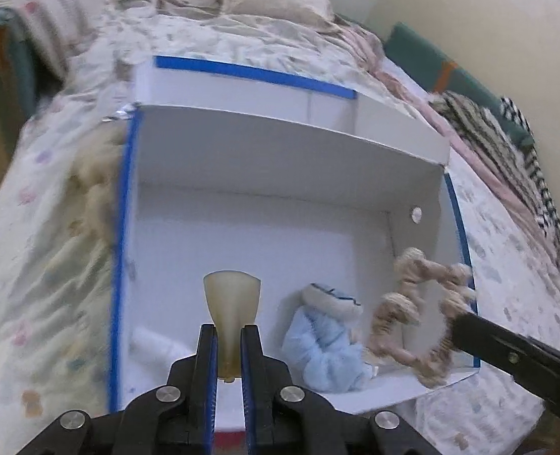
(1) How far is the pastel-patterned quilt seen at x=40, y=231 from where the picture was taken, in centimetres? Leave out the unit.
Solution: 26.6
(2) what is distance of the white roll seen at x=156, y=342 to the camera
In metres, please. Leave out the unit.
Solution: 0.243
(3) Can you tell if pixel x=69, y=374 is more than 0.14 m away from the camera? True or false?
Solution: True
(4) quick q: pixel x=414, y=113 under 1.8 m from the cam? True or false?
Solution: True
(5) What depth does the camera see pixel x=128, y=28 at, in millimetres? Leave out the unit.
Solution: 663
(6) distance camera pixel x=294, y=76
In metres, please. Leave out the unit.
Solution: 0.471
